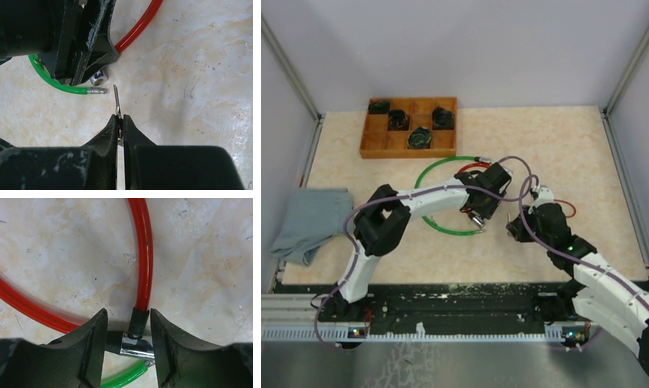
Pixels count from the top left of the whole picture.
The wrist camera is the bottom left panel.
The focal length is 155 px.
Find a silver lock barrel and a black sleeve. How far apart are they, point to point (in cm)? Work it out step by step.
Silver lock barrel: at (136, 346), depth: about 15.2 cm
Black sleeve: at (139, 318), depth: about 14.9 cm
Difference across the image: about 2.8 cm
Depth difference = 15.2 - 14.9 = 0.3 cm
Distance = sqrt(difference across the image^2 + depth difference^2) = sqrt(2.8^2 + 0.3^2) = 2.8 cm
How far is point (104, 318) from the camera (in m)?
0.130
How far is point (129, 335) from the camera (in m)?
0.155
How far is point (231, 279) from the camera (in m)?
0.143
